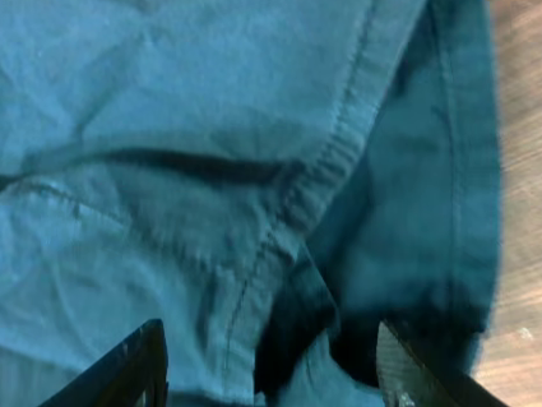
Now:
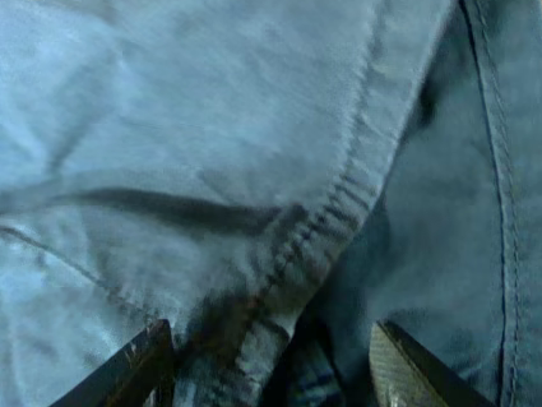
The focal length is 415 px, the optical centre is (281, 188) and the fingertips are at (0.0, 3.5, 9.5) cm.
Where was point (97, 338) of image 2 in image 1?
[135, 271]
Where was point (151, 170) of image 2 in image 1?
[168, 133]
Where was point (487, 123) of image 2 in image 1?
[445, 94]
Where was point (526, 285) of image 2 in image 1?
[470, 216]
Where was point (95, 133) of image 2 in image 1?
[116, 102]
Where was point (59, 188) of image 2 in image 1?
[81, 149]
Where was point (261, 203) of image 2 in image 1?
[266, 159]
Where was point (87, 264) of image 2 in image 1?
[120, 213]
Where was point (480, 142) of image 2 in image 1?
[439, 109]
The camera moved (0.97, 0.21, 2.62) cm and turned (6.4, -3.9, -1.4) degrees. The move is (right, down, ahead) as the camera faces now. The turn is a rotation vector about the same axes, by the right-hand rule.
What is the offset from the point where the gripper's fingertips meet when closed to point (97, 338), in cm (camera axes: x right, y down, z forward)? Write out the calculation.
In image 1: (135, 271)
Lens distortion: small
Without the rotation = (135, 271) rotated by (-6.4, 3.9, 1.4) degrees = (160, 315)
Shift in x = 160 - 97 = 63 px
Pixels from centre = 160 - 281 = -121 px
Depth = (focal length · move right - pixels from centre · move ahead) / shift = (415 · 0.97 - (-121) · 2.62) / 63 = (402.55 - (-317.02)) / 63 = 719.57 / 63 = 11.4 cm
Right of the camera = (x - centre x) · depth / focal length = (97 - 281) · 11.4 / 415 = -5.1 cm
Down from the camera = (y - centre y) · depth / focal length = (338 - 188) · 11.4 / 415 = 4.1 cm
Offset = (right, down, depth) - fingertips = (-5.1, 4.1, 11.4) - (0.0, 3.5, 9.5) = (-5.1, 0.6, 1.9) cm
Between the fingers? no
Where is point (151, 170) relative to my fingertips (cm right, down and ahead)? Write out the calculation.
In image 1: (168, 133)
Lens distortion: small
Without the rotation = (168, 133) rotated by (-6.4, 3.9, 1.4) degrees = (199, 178)
Shift in x = 199 - 151 = 48 px
Pixels from centre = 199 - 281 = -82 px
Depth = (focal length · move right - pixels from centre · move ahead) / shift = (415 · 0.97 - (-82) · 2.62) / 48 = (402.55 - (-214.84)) / 48 = 617.39 / 48 = 12.9 cm
Right of the camera = (x - centre x) · depth / focal length = (151 - 281) · 12.9 / 415 = -4.0 cm
Down from the camera = (y - centre y) · depth / focal length = (170 - 188) · 12.9 / 415 = -0.6 cm
Offset = (right, down, depth) - fingertips = (-4.0, -0.6, 12.9) - (0.0, 3.5, 9.5) = (-4.0, -4.1, 3.4) cm
Between the fingers? no
